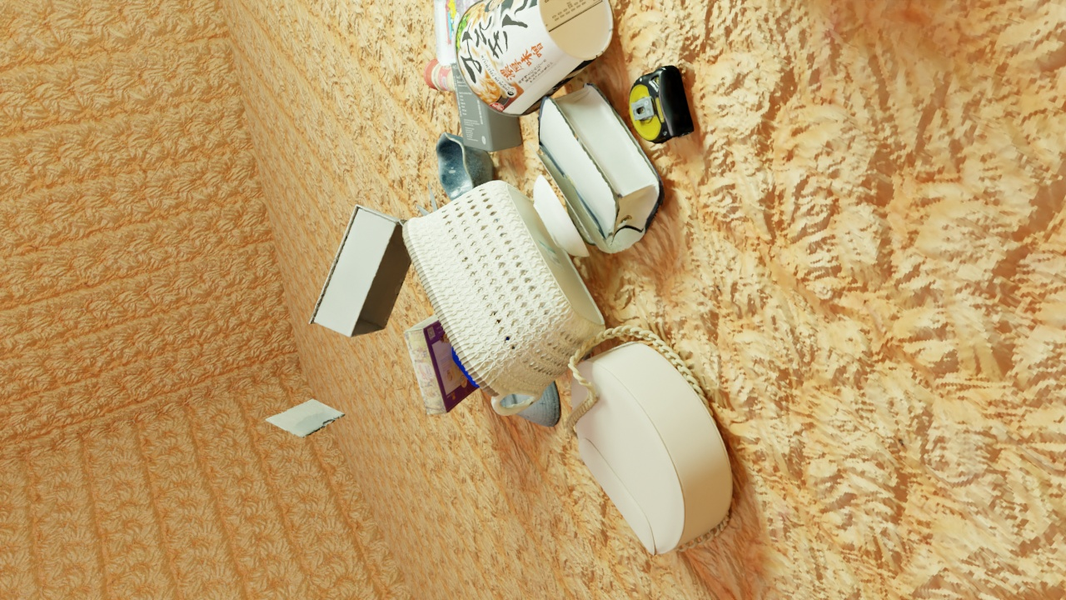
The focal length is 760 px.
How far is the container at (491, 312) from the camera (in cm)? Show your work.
Edges: (445, 204), (541, 396)
Real span ≈ 24.3 cm
Apparent span = √((541 - 445)² + (396 - 204)²) = 215 px
Depth = focal length · real span / apparent span = 760 · 24.3 / 215 = 85.9 cm
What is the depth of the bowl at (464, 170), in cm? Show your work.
Edges: (452, 134), (452, 200)
Real span ≈ 9.1 cm
Apparent span = 200 - 134 = 66 px
Depth = focal length · real span / apparent span = 760 · 9.1 / 66 = 104.8 cm
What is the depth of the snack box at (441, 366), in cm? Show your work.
Edges: (409, 328), (454, 407)
Real span ≈ 15.2 cm
Apparent span = √((454 - 409)² + (407 - 328)²) = 91 px
Depth = focal length · real span / apparent span = 760 · 15.2 / 91 = 126.9 cm
